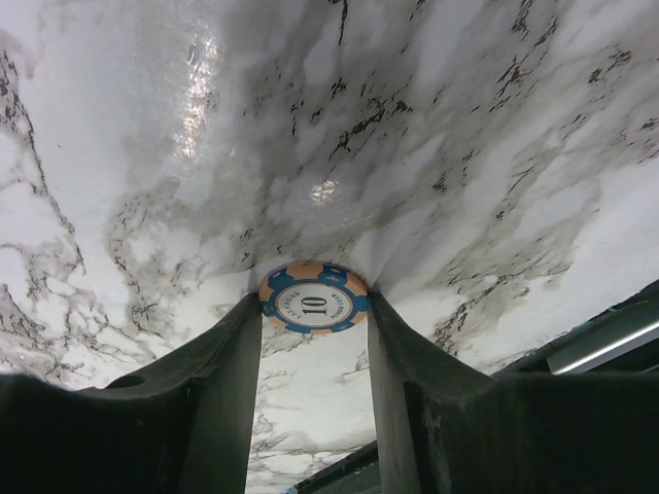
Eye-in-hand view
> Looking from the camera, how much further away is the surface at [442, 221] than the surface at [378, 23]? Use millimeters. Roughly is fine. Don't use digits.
thirty-nine millimetres
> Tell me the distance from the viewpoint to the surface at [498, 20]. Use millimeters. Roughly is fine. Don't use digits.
seventy-seven millimetres
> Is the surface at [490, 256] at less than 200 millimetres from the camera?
yes
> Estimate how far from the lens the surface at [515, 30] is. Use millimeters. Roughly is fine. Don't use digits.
seventy-nine millimetres
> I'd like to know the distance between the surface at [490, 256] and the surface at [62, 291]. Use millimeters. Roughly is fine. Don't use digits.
one hundred fifty-one millimetres
